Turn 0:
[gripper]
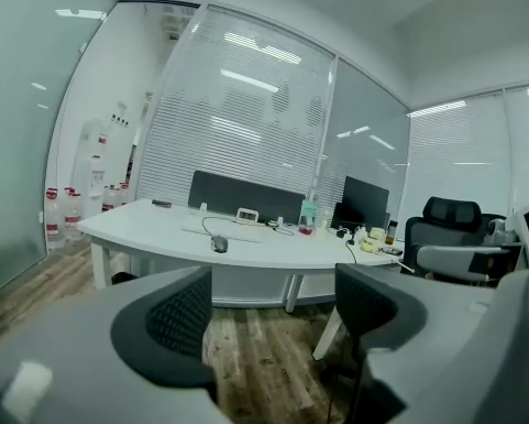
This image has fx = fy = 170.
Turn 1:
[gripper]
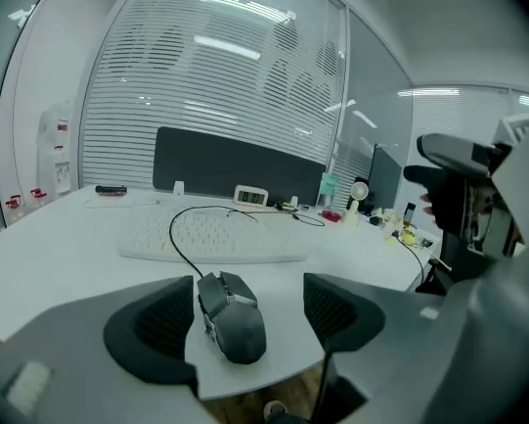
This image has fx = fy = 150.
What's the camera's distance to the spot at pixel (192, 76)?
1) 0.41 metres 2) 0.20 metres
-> 1) 0.41 metres
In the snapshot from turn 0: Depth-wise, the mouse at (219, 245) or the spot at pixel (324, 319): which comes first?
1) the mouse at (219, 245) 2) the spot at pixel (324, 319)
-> 1) the mouse at (219, 245)
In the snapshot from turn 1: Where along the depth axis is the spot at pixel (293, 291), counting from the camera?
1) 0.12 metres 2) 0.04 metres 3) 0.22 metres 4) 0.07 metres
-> 3) 0.22 metres
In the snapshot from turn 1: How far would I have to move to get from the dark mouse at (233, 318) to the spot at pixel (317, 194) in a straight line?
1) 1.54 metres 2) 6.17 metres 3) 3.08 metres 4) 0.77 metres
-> 4) 0.77 metres
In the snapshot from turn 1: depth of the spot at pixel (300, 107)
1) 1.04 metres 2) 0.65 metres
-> 2) 0.65 metres
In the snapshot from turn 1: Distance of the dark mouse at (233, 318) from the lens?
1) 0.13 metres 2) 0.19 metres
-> 1) 0.13 metres
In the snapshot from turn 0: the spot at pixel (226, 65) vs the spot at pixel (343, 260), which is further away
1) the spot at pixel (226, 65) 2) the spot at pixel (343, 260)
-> 1) the spot at pixel (226, 65)
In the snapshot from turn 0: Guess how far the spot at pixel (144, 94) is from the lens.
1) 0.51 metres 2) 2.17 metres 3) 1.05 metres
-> 2) 2.17 metres
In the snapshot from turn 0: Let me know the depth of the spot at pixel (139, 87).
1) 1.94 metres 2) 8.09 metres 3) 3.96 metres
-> 1) 1.94 metres
